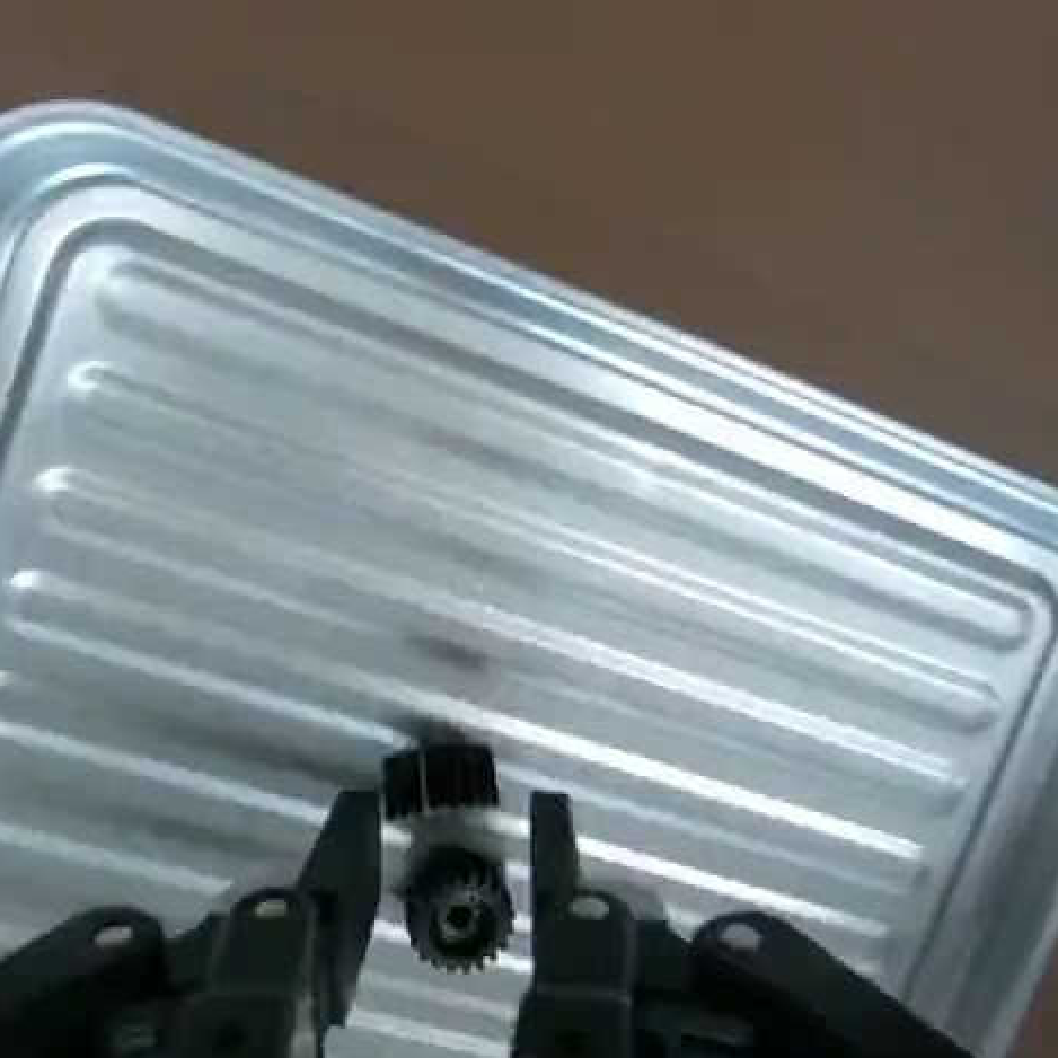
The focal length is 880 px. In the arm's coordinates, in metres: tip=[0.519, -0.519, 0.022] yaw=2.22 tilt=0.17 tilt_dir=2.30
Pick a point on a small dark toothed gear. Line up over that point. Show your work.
Small dark toothed gear: pixel (452, 917)
Spot straight below the gripper: (451, 807)
Error right in the image ≈ 0.000 m
Error up in the image ≈ -0.024 m
Image right, in the arm's axes = (cos(yaw), sin(yaw)) = (cos(2.22), sin(2.22)) = (-0.605, 0.797)
Image up, in the arm's axes = (-sin(yaw), cos(yaw)) = (-0.797, -0.605)
Move = error right × image right + error up × image up = 0.000 × (-0.605, 0.797) + (-0.024) × (-0.797, -0.605) = (0.019, 0.015) m
New position = tip + move = (0.519, -0.519) + (0.019, 0.015) = (0.538, -0.504) m
Distance to move = √(0.019² + 0.015²) = 0.024 m
Already lined up (within 0.02 m)? 0.024 ≥ 0.02, so no
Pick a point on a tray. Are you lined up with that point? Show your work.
Tray: pixel (524, 407)
Spot straight below the gripper: (451, 807)
Error right in the image ≈ 0.015 m
Error up in the image ≈ 0.076 m
Image right, in the arm's axes = (cos(yaw), sin(yaw)) = (cos(2.22), sin(2.22)) = (-0.605, 0.797)
Image up, in the arm's axes = (-sin(yaw), cos(yaw)) = (-0.797, -0.605)
Move = error right × image right + error up × image up = 0.015 × (-0.605, 0.797) + 0.076 × (-0.797, -0.605) = (-0.070, -0.034) m
New position = tip + move = (0.519, -0.519) + (-0.070, -0.034) = (0.449, -0.553) m
Distance to move = √((-0.070)² + (-0.034)²) = 0.078 m
Lined up (within 0.02 m)? 0.078 ≥ 0.02, so no
